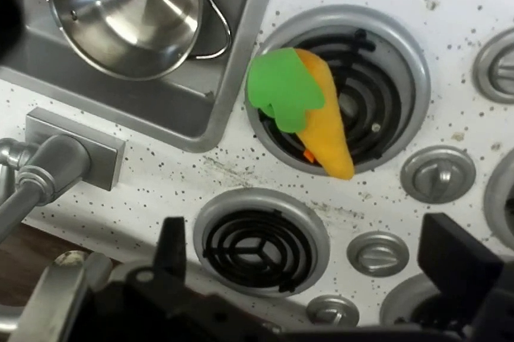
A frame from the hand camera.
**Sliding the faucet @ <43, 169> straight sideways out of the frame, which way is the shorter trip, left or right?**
left

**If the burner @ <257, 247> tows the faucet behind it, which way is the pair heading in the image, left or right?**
right

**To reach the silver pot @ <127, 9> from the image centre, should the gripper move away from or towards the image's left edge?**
towards

